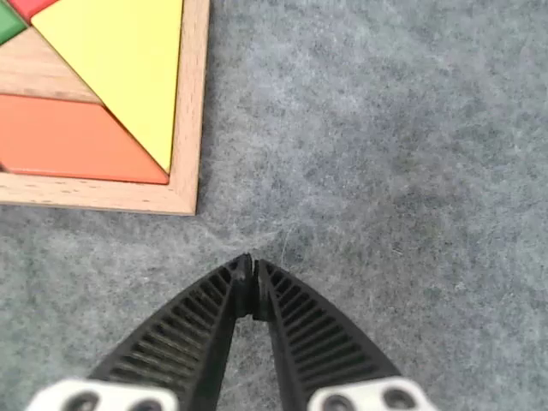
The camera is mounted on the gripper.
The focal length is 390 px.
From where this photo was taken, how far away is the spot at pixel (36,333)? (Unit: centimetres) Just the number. 12.5
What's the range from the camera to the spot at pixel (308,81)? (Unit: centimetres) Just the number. 15.4
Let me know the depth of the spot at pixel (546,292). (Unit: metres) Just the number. 0.160
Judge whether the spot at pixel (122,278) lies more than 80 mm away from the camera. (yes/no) Yes
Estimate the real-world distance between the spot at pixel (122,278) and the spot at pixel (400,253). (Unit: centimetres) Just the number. 10.2
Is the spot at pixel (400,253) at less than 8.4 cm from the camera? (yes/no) No
